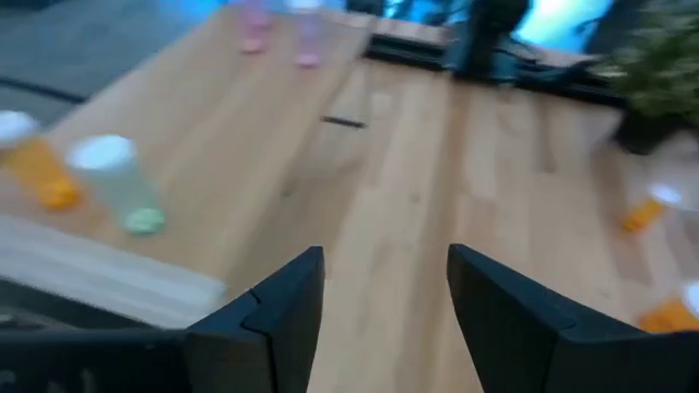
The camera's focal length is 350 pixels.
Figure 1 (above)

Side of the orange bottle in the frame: left.
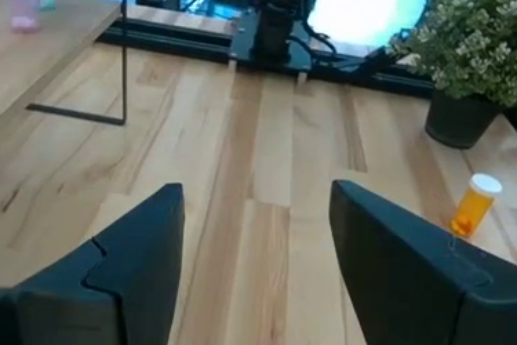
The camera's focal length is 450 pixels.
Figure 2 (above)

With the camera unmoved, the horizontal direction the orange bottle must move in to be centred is left.
